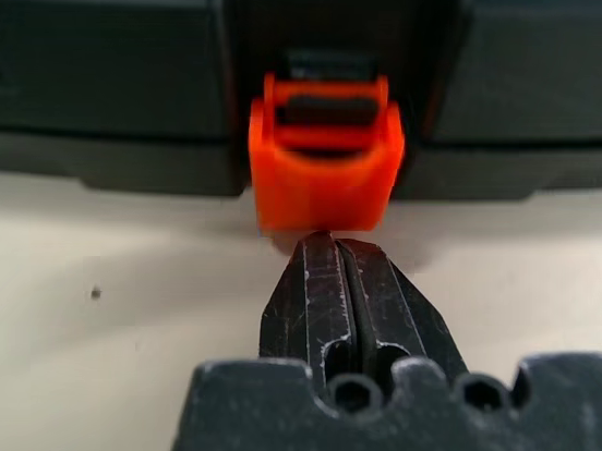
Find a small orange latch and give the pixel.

column 327, row 180

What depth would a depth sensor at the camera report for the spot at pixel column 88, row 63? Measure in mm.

66 millimetres

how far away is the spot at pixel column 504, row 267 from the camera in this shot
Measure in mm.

99 millimetres

